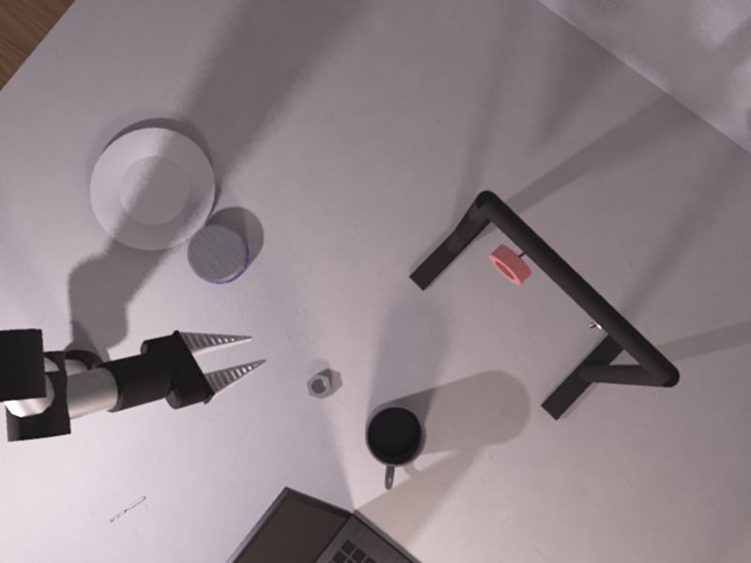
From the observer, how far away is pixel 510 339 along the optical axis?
121.6cm

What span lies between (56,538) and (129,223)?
46.0cm

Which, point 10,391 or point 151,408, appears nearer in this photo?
point 10,391

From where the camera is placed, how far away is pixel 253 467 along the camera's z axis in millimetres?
1192

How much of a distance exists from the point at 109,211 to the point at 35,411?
1.767 feet

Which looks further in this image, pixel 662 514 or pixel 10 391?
pixel 662 514

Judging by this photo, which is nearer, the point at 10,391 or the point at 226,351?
the point at 10,391

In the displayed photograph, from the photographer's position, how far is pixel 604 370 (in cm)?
107.9

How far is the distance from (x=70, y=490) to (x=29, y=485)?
0.059 meters

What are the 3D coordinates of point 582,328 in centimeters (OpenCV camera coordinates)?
(30.4, 7.0, 122.0)

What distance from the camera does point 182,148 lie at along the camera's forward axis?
4.021ft

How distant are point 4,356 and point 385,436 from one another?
0.628 m

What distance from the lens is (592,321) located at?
1.221 meters

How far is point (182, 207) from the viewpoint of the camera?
122.5cm

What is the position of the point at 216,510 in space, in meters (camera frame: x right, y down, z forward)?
(-0.227, 0.328, 1.185)

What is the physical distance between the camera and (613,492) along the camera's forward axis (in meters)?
1.196

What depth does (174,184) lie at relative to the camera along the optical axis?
122.8 centimetres
